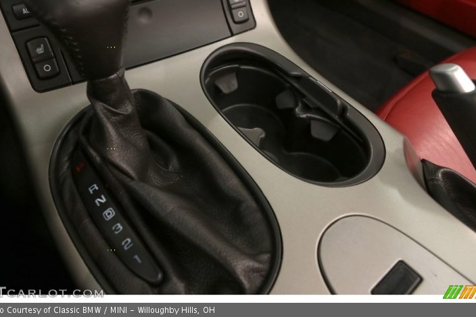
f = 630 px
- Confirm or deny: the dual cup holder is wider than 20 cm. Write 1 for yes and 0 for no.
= 0
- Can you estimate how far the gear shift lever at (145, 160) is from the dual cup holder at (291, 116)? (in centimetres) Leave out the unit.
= 14.2
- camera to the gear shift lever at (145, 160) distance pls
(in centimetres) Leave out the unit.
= 43.3
